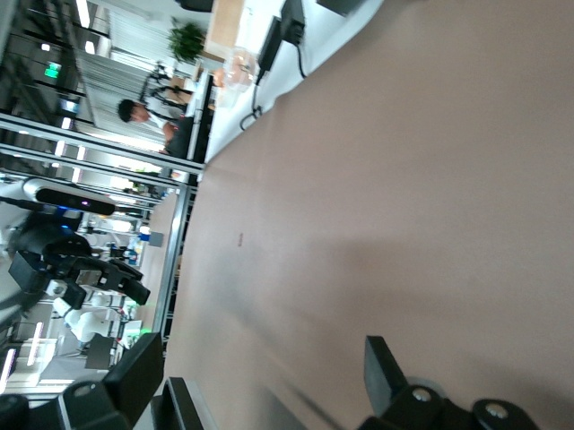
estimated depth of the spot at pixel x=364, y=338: 32 centimeters.
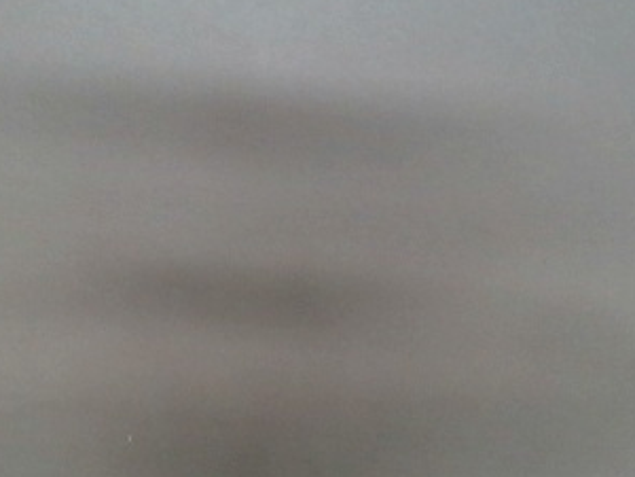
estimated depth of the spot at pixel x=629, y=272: 49 centimeters.
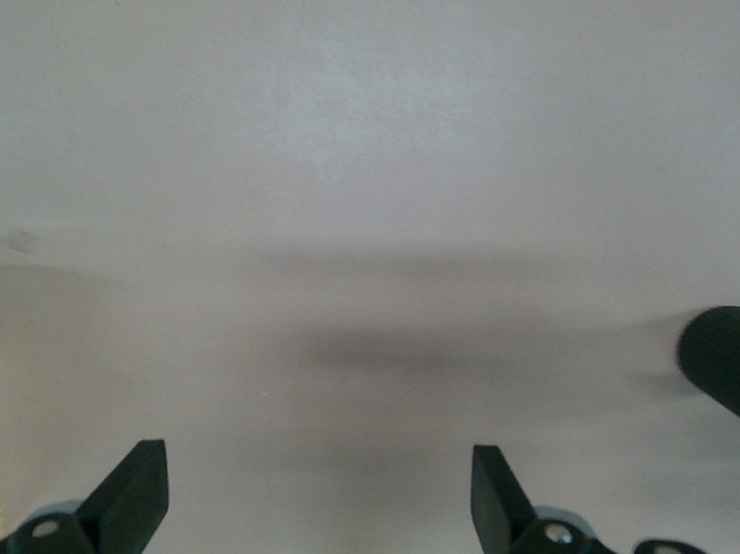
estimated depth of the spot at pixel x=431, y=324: 53 centimeters.
